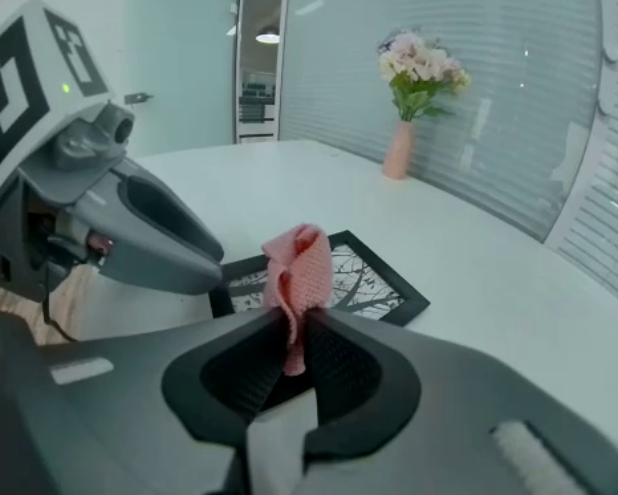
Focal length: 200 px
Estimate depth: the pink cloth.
About 118 millimeters.
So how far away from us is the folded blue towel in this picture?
No folded blue towel visible.
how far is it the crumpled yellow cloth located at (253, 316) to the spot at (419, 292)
Can't see any crumpled yellow cloth.
